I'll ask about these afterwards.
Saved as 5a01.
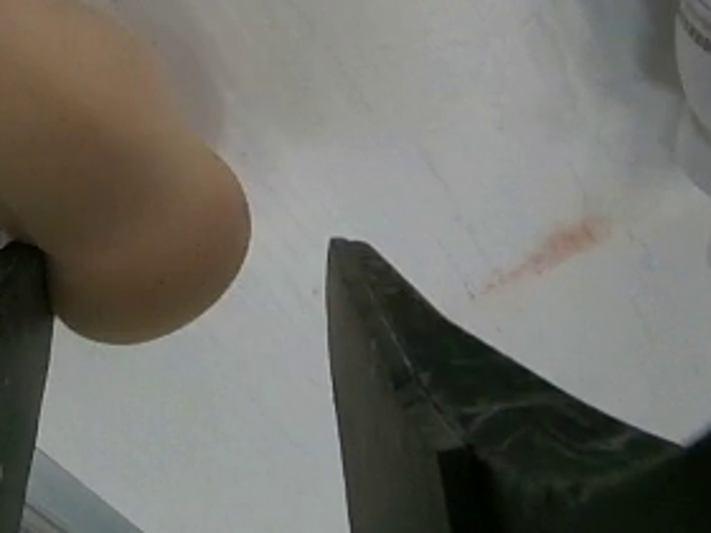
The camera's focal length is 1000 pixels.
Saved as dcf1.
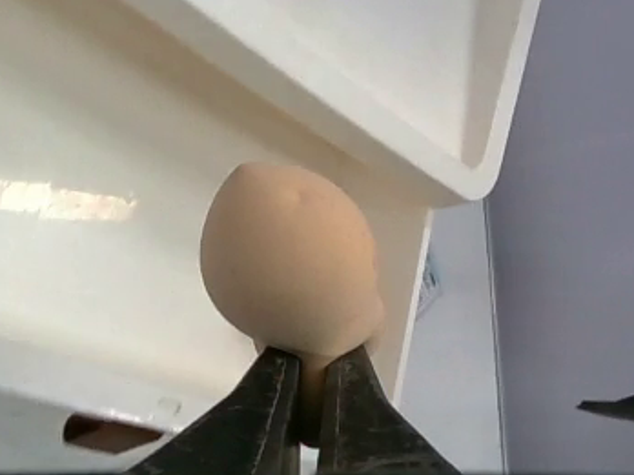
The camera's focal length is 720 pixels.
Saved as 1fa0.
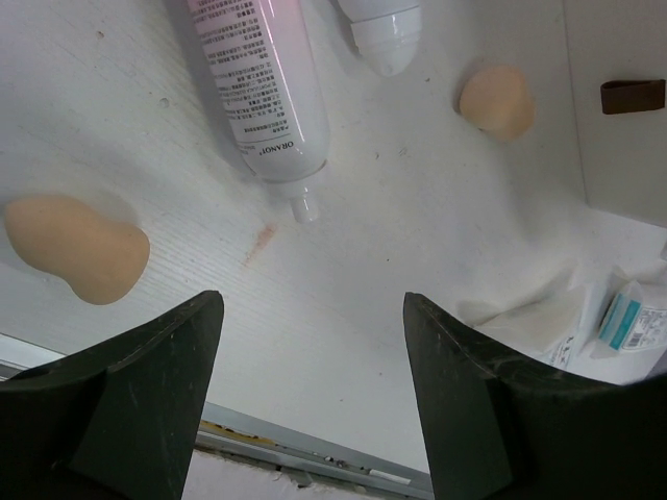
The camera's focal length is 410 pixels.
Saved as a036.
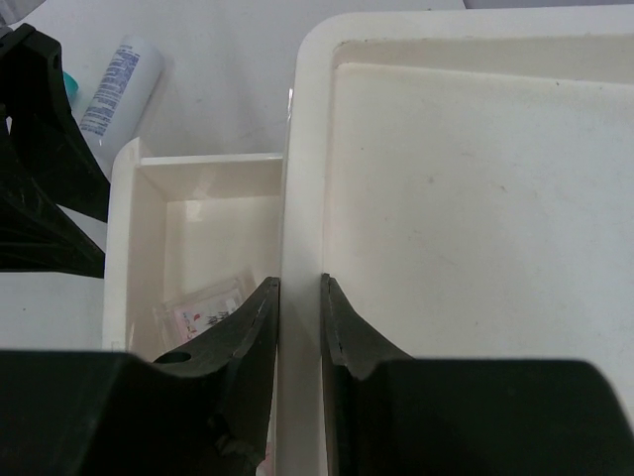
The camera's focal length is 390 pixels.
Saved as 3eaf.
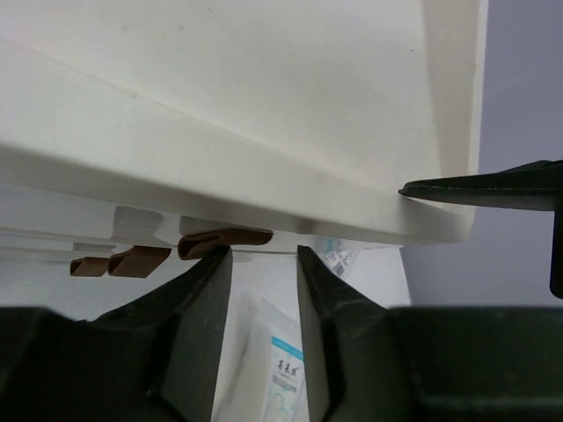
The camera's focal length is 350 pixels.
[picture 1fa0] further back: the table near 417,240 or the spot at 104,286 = the table near 417,240
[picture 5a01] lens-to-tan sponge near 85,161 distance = 0.122 meters
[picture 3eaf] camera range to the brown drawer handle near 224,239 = 0.132 meters
